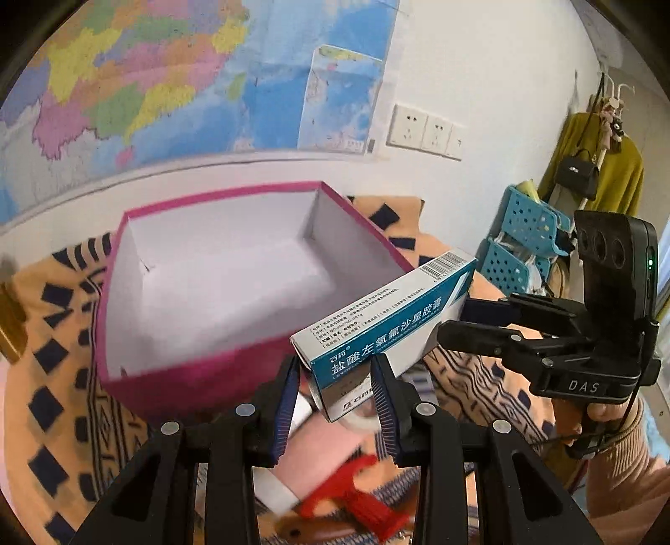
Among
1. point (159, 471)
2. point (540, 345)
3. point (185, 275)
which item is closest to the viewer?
point (159, 471)

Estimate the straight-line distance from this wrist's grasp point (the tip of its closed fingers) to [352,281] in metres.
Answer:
0.23

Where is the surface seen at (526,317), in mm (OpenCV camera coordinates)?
(144, 17, 157)

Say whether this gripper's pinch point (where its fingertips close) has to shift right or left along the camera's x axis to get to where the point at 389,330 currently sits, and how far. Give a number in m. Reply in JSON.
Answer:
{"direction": "right", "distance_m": 0.025}

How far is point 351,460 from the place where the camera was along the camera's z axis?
0.19m

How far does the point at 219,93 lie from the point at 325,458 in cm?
44.7

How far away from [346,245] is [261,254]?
13.2 cm

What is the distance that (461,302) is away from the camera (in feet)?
0.54

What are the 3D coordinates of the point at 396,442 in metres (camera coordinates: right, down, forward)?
(0.019, 0.046, 0.070)

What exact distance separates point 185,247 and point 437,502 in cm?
38.6

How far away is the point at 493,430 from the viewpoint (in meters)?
0.06

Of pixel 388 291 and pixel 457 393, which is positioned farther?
pixel 457 393

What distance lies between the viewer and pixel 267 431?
0.07 m

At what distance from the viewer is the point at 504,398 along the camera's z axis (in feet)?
0.88

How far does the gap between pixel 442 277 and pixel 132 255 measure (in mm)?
348

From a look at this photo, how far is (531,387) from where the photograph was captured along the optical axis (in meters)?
0.10

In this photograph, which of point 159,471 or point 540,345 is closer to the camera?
point 159,471

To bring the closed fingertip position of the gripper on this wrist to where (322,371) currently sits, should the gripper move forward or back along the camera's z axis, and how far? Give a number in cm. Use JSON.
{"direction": "back", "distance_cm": 2.4}

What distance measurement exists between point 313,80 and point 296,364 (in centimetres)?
40.1

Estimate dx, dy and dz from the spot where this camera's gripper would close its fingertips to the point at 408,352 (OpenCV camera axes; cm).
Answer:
(4.3, -0.1, 1.5)

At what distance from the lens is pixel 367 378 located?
132 millimetres

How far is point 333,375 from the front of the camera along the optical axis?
0.366ft

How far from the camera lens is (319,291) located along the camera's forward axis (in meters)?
0.35

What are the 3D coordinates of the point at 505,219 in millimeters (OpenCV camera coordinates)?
(606, -273, 751)

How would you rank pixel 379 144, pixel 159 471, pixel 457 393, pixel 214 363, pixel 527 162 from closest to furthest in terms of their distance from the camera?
pixel 159 471 < pixel 214 363 < pixel 457 393 < pixel 379 144 < pixel 527 162

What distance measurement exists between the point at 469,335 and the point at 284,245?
0.33 m

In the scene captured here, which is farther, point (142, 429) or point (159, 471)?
point (142, 429)
